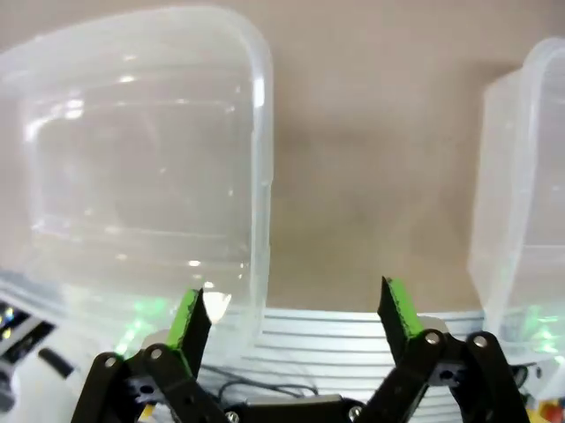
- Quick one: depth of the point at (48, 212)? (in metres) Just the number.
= 0.290
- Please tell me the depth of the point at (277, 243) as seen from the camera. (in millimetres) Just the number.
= 261
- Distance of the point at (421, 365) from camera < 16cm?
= Yes
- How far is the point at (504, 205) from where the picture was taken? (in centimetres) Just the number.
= 22.2
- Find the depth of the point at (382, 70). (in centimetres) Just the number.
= 20.6
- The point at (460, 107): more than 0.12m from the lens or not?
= Yes
